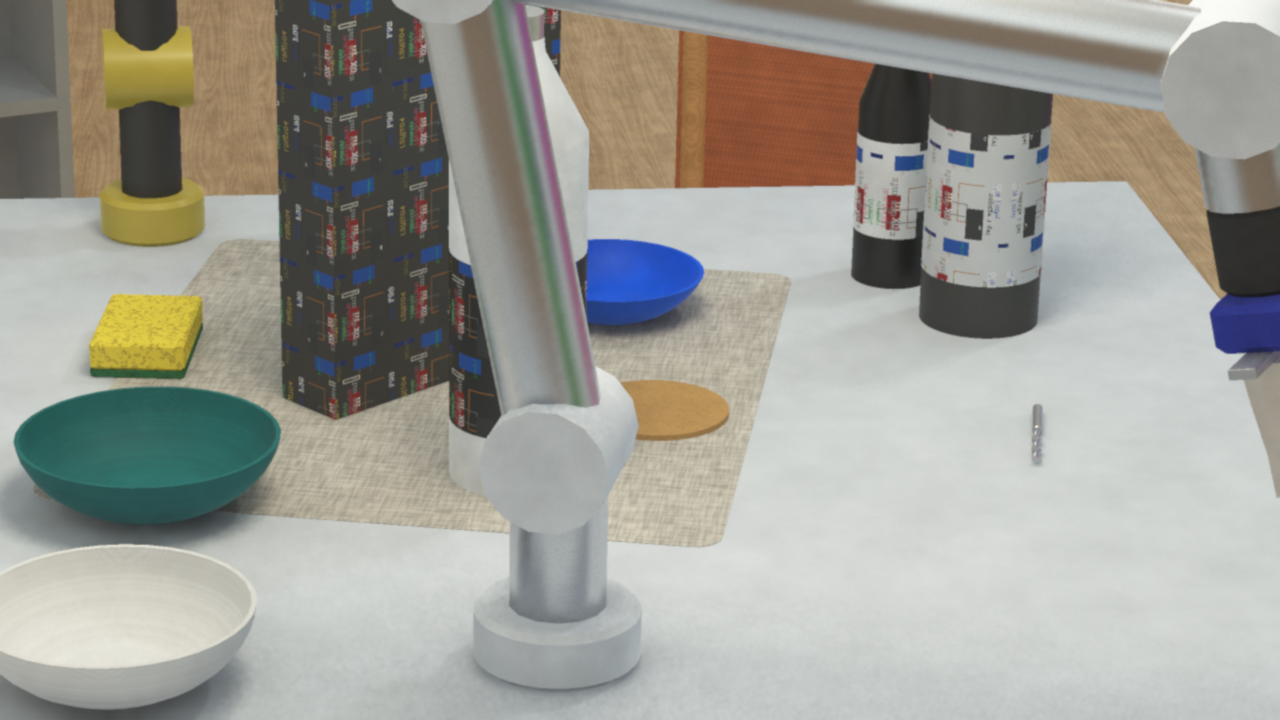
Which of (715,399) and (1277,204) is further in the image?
(715,399)

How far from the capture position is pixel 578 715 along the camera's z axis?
73.13 inches

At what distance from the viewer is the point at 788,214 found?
267.6 cm

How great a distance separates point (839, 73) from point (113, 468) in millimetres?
1664

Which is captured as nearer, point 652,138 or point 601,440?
point 601,440

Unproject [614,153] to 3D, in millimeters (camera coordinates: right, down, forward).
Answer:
(-45, -366, 5882)

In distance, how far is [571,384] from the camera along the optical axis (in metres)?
1.841

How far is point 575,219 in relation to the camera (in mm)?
2086

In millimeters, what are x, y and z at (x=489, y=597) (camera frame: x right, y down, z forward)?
(-87, 137, 1916)

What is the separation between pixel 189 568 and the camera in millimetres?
1937

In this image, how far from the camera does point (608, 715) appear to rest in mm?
1858

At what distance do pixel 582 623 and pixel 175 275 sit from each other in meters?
0.734

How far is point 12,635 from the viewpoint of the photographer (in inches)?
74.64

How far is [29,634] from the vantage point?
190.6cm

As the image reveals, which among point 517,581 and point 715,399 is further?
point 715,399

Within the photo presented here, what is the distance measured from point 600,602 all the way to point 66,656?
1.009 ft

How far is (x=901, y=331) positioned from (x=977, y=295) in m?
0.063
